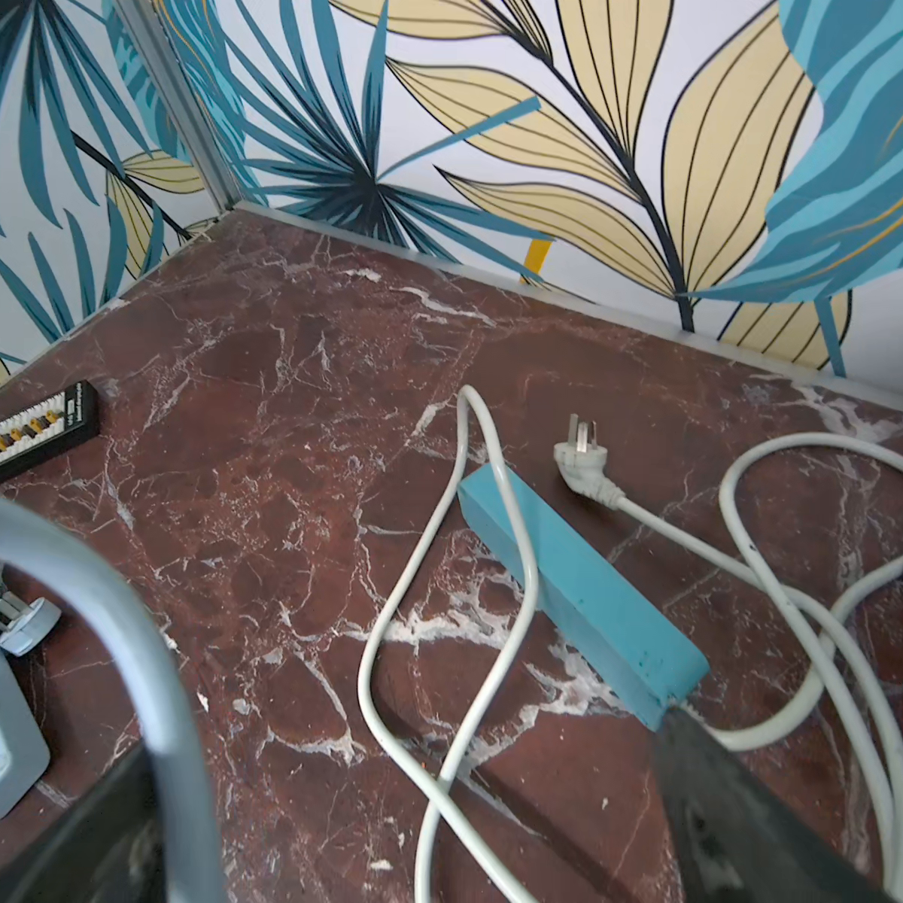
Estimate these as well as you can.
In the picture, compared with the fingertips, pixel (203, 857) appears lower.
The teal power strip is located 18.9 centimetres from the end effector's fingertips.
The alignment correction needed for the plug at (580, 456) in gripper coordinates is 10.5 centimetres right and 7.0 centimetres down.
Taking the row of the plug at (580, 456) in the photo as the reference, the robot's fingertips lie below it.
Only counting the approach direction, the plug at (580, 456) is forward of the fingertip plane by 23.8 centimetres.
